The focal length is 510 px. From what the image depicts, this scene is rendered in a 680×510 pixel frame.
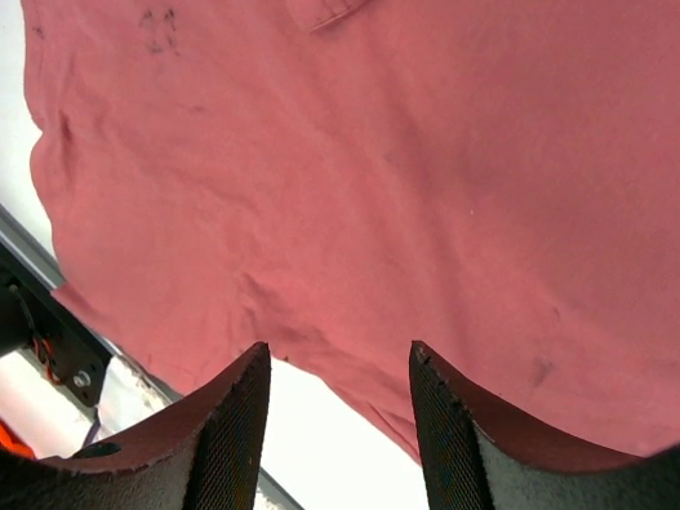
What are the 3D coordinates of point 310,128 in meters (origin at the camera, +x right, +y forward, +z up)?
(-0.013, 0.232, 0.057)

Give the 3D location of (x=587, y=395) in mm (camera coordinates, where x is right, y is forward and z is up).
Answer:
(105, 209, -59)

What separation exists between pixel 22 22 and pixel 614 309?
0.36 metres

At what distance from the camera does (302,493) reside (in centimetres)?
33.6

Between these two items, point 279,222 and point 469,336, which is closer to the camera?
point 469,336

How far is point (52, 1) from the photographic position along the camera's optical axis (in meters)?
0.28

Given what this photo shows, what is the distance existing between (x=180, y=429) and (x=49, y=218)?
336 mm

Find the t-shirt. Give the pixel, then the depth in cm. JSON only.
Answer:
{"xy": [439, 155], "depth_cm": 20.6}

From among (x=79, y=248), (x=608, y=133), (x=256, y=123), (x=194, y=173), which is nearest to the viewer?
(x=608, y=133)

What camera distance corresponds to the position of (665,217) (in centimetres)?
17.3

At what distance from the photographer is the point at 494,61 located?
7.24 inches

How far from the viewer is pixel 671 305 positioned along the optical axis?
18.1cm

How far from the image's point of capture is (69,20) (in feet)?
0.93

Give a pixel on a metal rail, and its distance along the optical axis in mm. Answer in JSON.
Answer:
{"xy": [1, 218], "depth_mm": 416}

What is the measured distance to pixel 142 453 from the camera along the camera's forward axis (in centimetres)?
7.1

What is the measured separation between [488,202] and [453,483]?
0.13 meters

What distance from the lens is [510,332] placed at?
0.22 meters

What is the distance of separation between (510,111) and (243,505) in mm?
157

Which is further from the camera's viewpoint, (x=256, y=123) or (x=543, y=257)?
(x=256, y=123)
